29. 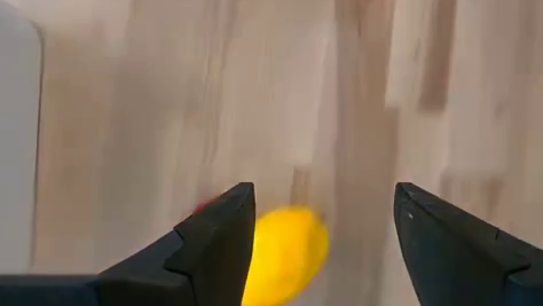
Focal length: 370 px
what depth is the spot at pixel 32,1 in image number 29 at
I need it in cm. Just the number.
24.7

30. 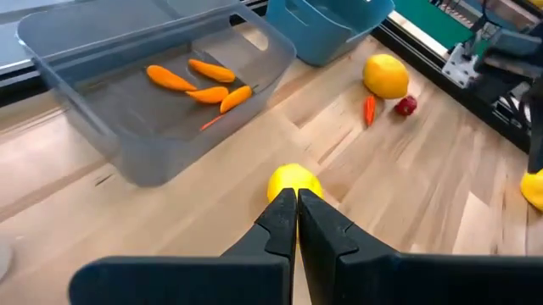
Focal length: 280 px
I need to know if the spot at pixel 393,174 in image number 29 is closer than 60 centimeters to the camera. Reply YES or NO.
YES

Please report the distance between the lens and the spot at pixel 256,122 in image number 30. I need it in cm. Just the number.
31.7

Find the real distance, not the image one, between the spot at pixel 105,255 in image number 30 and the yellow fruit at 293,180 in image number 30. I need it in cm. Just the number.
15.3

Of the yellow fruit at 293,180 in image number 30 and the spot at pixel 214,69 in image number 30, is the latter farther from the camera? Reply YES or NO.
YES

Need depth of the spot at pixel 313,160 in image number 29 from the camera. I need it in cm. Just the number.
24.6

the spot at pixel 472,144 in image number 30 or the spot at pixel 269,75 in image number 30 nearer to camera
spot at pixel 269,75 in image number 30

